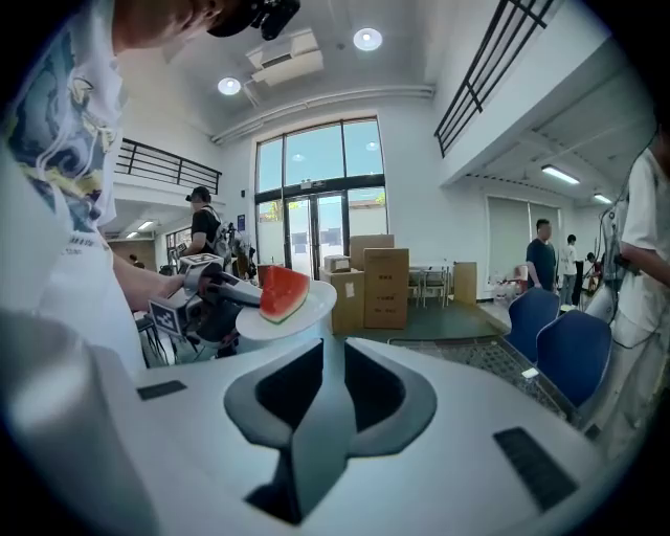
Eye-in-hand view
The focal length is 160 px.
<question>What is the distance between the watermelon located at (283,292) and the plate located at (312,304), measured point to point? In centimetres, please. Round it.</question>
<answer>It's about 4 centimetres.</answer>
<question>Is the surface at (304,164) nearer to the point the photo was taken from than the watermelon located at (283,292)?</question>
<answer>no</answer>
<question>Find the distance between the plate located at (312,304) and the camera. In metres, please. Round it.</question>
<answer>It's roughly 0.21 metres from the lens.</answer>
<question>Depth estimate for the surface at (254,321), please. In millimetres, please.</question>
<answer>It's roughly 193 millimetres from the lens.</answer>
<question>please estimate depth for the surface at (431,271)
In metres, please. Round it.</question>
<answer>2.77 metres, roughly.</answer>
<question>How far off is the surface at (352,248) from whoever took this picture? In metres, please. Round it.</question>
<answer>Somewhere near 2.66 metres.</answer>
